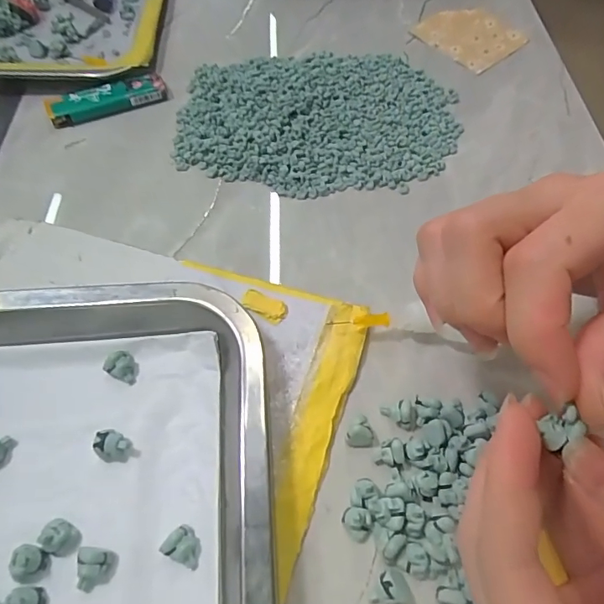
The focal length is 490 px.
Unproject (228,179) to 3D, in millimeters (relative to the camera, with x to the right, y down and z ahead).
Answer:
(-46, -78, 307)

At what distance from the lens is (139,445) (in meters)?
0.213

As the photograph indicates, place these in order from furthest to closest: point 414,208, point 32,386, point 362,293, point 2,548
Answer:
point 414,208 → point 362,293 → point 32,386 → point 2,548

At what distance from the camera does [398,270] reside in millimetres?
271

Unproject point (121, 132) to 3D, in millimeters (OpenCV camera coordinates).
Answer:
(-124, -116, 332)

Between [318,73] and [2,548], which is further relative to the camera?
[318,73]

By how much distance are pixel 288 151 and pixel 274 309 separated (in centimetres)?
11.5

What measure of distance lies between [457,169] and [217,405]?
214 millimetres

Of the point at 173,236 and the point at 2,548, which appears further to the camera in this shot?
the point at 173,236

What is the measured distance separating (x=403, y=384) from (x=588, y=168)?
20.2 cm

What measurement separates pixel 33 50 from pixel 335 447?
37.1 cm

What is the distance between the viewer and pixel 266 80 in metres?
0.340

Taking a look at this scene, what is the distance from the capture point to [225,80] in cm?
34.3

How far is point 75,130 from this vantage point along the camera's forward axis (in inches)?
13.07

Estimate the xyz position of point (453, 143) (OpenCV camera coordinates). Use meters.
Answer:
(0.102, -0.106, 0.326)

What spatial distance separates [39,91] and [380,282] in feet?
0.938

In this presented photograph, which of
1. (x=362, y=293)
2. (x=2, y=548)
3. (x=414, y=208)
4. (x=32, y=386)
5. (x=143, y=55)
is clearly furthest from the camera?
(x=143, y=55)

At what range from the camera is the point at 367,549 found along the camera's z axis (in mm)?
199

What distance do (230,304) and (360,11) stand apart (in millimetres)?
332

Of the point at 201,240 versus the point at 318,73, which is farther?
the point at 318,73

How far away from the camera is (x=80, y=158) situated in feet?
1.045

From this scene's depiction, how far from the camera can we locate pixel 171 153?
0.320 meters

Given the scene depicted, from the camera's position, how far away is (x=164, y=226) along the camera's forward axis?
286 millimetres
